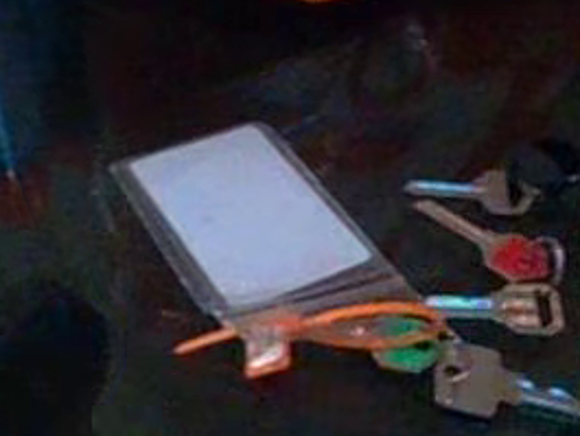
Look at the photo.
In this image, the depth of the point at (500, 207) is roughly 34.5 cm.
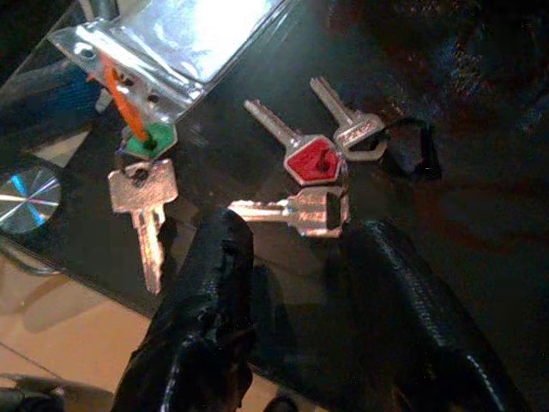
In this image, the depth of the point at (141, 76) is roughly 14.2 cm.
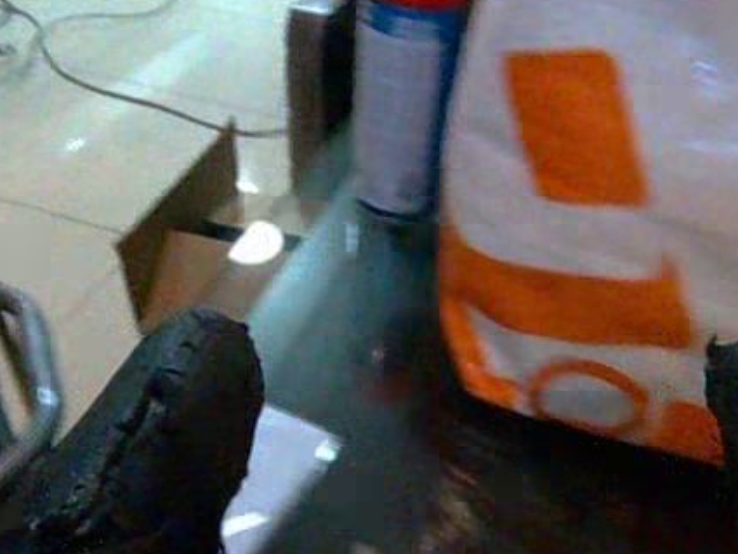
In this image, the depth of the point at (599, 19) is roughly 23.7 cm.
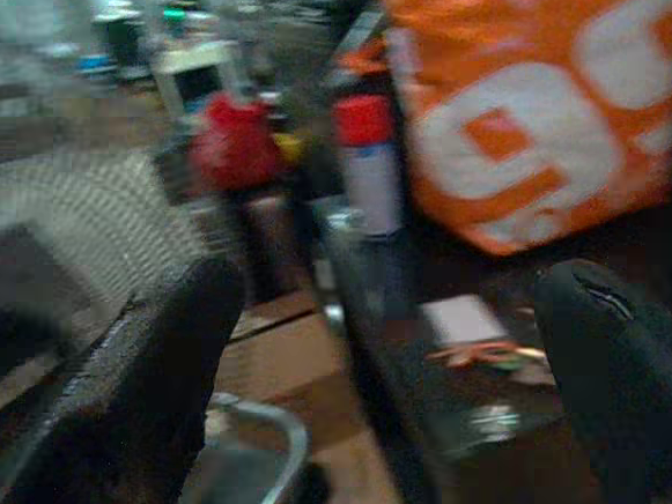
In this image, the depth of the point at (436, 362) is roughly 47.7 cm.
